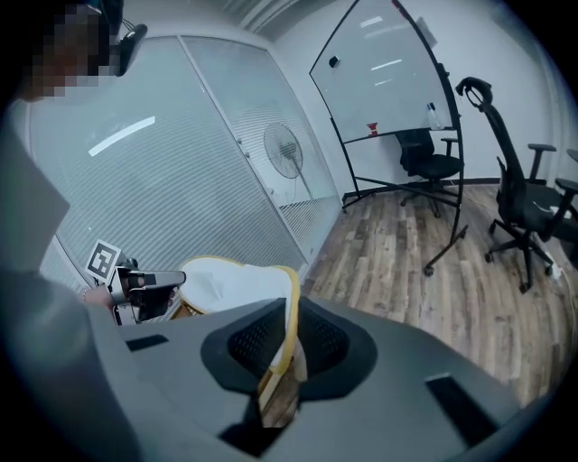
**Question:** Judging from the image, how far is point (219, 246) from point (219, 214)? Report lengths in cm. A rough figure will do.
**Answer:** 18 cm or so.

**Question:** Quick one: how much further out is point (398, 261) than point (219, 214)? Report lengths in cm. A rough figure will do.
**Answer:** Roughly 14 cm farther from the camera.

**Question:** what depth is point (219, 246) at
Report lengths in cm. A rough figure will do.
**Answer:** About 71 cm.

